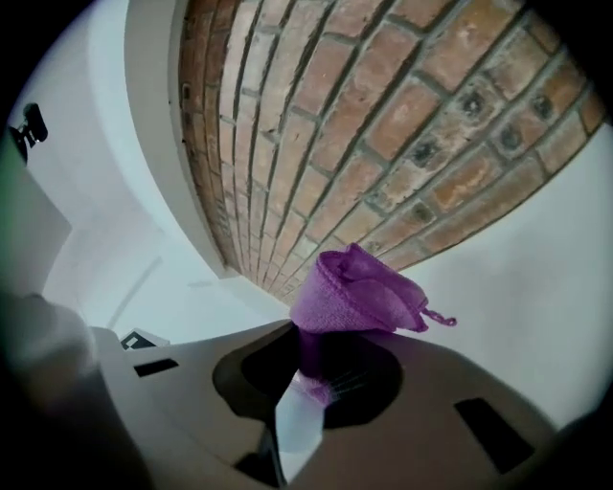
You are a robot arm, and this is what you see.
1. Find the depth of the spot at pixel x=200, y=182.
Options: 43.5 cm | 94.5 cm
43.5 cm
2. Find the depth of the spot at pixel x=205, y=215.
Options: 63.9 cm | 37.0 cm
63.9 cm
3. Find the depth of the spot at pixel x=371, y=200.
Options: 11.3 cm | 16.0 cm | 32.1 cm | 22.6 cm
22.6 cm
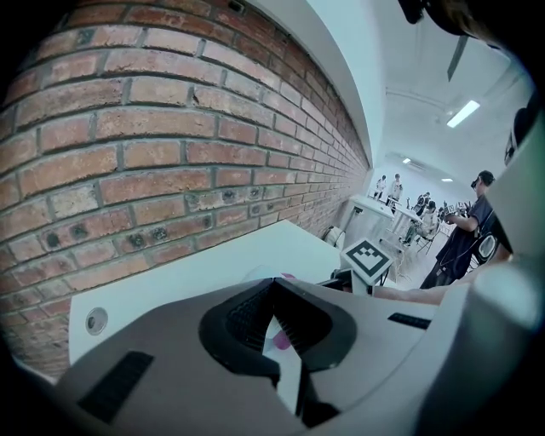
4. Find the depth of the spot at pixel x=357, y=204.
Options: 158.9 cm | 98.2 cm | 257.0 cm | 60.7 cm
158.9 cm
5. Find the depth of the spot at pixel x=278, y=250.
Options: 41.9 cm | 19.8 cm
41.9 cm
6. Find the depth of the spot at pixel x=306, y=100.
Options: 38.9 cm | 81.6 cm
38.9 cm
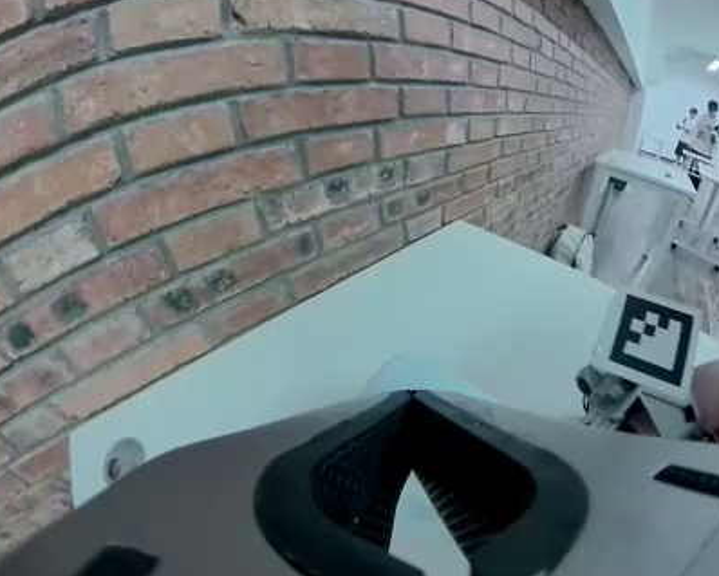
7. Find the depth of the spot at pixel x=210, y=215.
Options: 6.0 cm | 29.5 cm | 17.3 cm | 10.2 cm
29.5 cm
8. Find the depth of the spot at pixel x=308, y=293.
Options: 43.4 cm | 162.0 cm | 83.8 cm
43.4 cm
9. Find the depth of the spot at pixel x=266, y=356.
Options: 81.6 cm | 36.4 cm | 54.5 cm | 24.3 cm
36.4 cm
